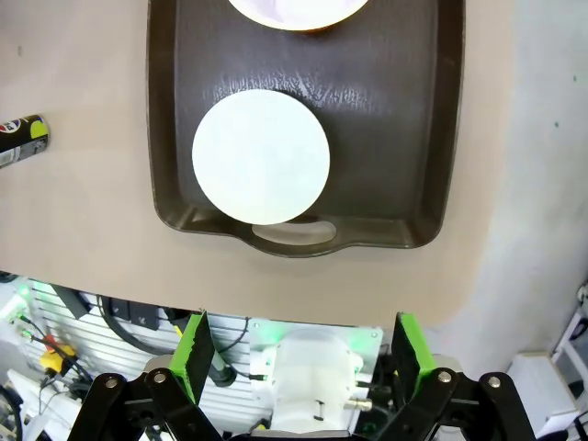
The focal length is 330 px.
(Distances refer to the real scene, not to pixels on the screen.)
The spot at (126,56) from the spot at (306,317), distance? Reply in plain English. From the spot at (126,56) to the spot at (306,317) it is 365 mm.
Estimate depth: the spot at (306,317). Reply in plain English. The distance between the lens and the spot at (306,317) is 396 mm.
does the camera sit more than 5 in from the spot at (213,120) yes
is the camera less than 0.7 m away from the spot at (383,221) yes
